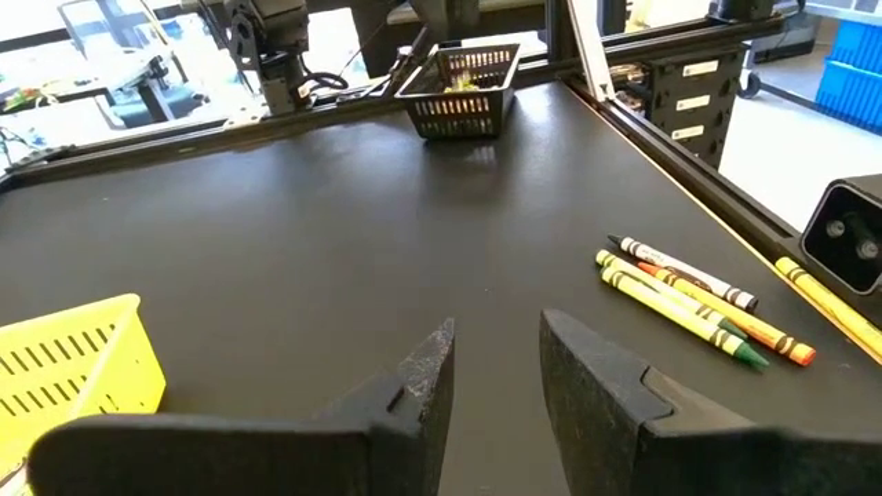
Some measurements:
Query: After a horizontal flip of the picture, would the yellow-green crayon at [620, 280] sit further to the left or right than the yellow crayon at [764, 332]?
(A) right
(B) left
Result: A
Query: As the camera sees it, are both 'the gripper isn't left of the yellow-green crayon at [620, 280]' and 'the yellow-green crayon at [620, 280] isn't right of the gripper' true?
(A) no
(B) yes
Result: A
